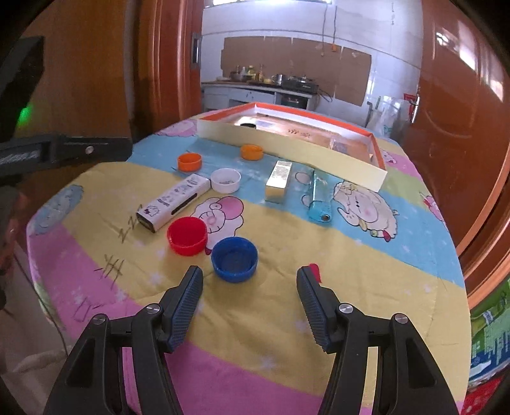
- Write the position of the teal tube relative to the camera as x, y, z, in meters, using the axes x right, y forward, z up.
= (0.064, 0.181, 0.018)
